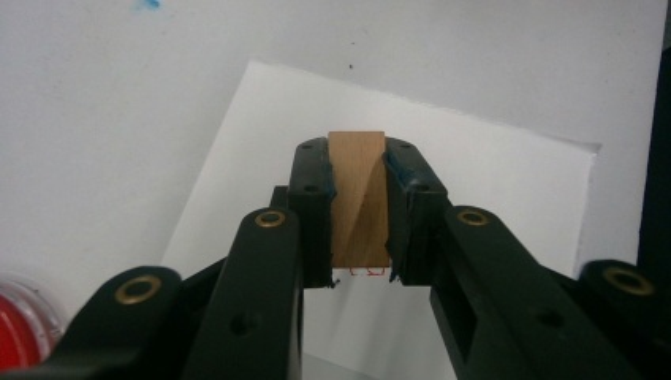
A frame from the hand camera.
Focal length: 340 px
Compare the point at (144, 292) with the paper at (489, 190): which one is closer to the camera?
the point at (144, 292)

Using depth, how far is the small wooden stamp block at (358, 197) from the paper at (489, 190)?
6.3 cm

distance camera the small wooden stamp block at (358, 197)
10.0 cm

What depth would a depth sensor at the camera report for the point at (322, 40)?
15.2 cm

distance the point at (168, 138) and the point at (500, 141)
13.7 cm

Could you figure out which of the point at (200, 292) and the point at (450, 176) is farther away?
the point at (450, 176)

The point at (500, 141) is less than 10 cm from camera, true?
nope

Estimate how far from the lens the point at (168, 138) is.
14.3 cm

